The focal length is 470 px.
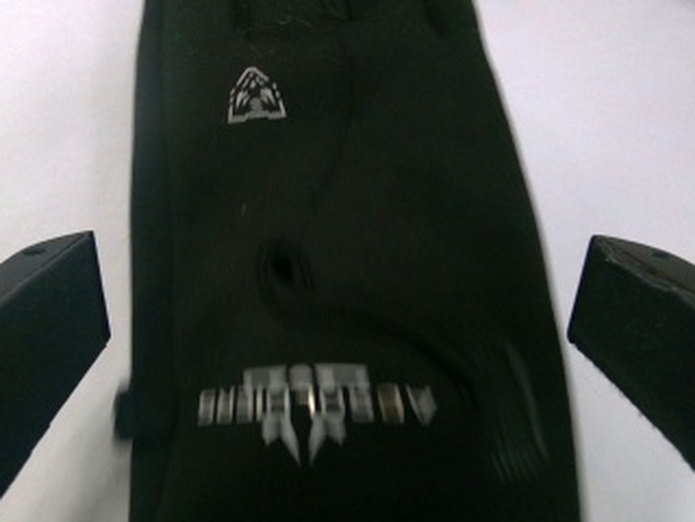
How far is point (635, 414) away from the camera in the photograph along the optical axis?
0.492ft

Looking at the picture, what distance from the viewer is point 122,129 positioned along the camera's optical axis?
146 millimetres

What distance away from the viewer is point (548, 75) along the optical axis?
0.189m

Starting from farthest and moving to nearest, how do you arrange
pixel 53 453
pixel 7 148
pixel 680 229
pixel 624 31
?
1. pixel 624 31
2. pixel 680 229
3. pixel 7 148
4. pixel 53 453

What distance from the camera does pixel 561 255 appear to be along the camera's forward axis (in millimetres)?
163

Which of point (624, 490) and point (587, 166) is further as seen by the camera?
point (587, 166)

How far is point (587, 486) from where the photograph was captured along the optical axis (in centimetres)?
13.9

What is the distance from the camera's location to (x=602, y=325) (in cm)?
6.5

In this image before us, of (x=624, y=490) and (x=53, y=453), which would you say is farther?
(x=624, y=490)

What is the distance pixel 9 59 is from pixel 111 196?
0.200 ft

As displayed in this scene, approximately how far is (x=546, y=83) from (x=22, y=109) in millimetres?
186

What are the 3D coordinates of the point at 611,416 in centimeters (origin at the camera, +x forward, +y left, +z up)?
(14.9, -8.0, -4.7)

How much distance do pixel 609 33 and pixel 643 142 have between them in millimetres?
51

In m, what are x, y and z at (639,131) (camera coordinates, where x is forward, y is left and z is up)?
(0.189, -0.111, 0.049)

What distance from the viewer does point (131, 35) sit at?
158 millimetres

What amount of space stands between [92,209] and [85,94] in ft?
0.137

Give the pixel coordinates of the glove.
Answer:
[370, 164]

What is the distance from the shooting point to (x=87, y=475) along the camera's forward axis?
114 millimetres
